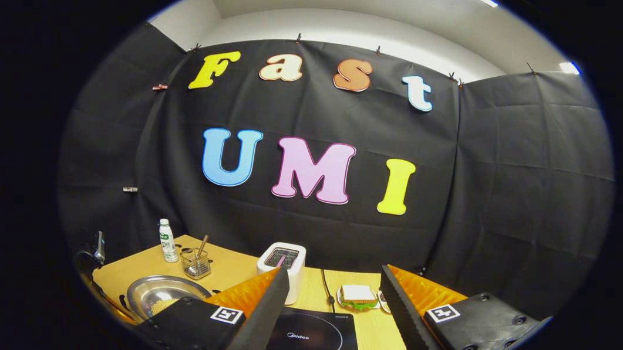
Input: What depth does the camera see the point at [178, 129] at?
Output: Along the camera's viewing axis, the point at [178, 129] is 83.3 centimetres out.
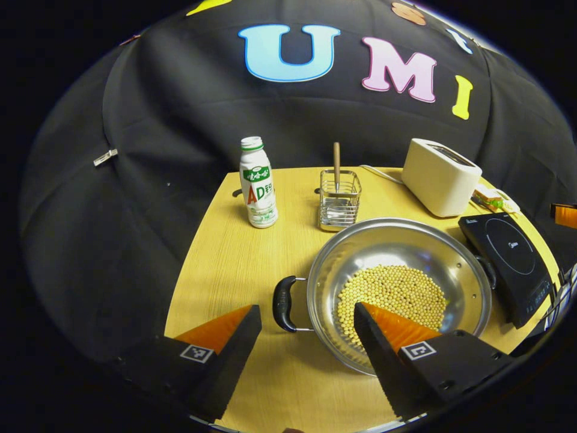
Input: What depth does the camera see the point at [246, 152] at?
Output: Along the camera's viewing axis, the point at [246, 152] is 30.1 centimetres out.
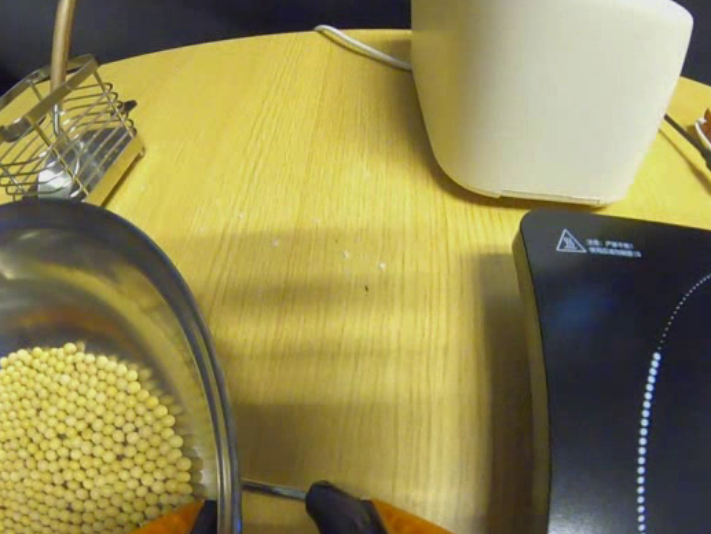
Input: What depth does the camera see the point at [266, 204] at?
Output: Along the camera's viewing axis, the point at [266, 204] is 27.4 centimetres out.
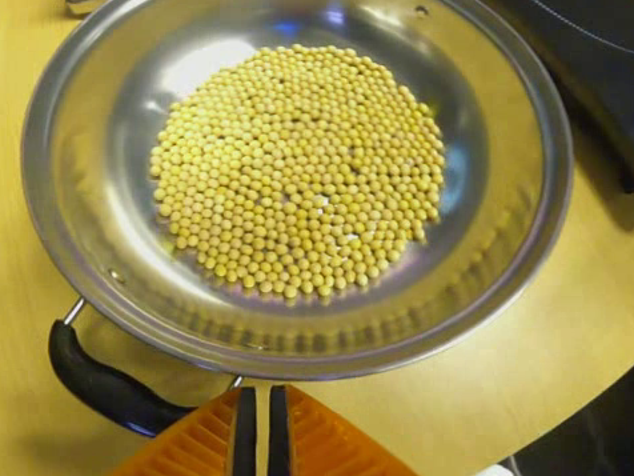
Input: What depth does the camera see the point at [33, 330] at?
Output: Along the camera's viewing axis, the point at [33, 330] is 20.9 centimetres out.
